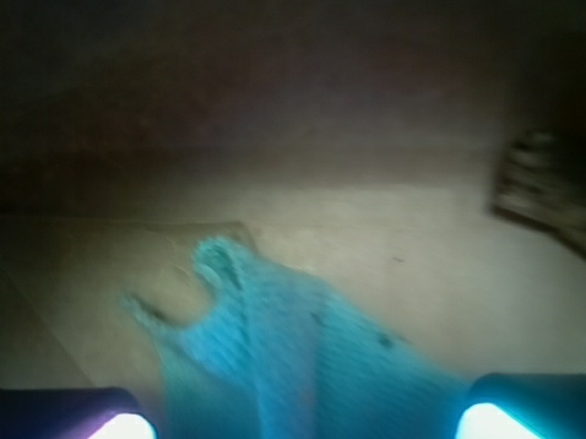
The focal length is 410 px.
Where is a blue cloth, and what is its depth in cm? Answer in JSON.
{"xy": [297, 401], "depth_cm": 10.3}
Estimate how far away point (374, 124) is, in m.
0.101
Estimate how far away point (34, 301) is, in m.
0.111
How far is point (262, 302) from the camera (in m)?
0.107
